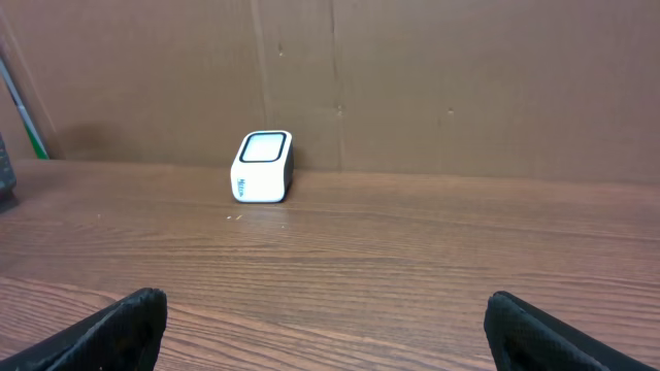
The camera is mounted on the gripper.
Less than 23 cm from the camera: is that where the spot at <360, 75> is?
no
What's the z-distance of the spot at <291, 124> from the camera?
I'd say 65.7 cm.
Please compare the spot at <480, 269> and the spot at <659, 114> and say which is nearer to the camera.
I'd say the spot at <480, 269>.
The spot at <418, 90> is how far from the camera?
It's roughly 56.6 cm from the lens.
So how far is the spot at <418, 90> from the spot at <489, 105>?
They're about 11.7 cm apart.
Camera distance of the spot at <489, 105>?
54.5 cm, roughly.
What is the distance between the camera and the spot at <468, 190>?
It's about 55.6 cm away.
